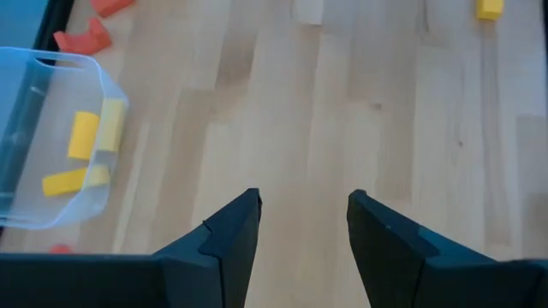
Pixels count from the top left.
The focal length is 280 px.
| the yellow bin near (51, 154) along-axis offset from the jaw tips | 26.1 cm |
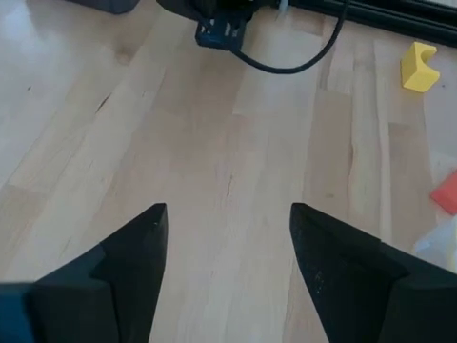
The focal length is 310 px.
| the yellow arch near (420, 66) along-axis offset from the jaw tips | 33.1 cm |
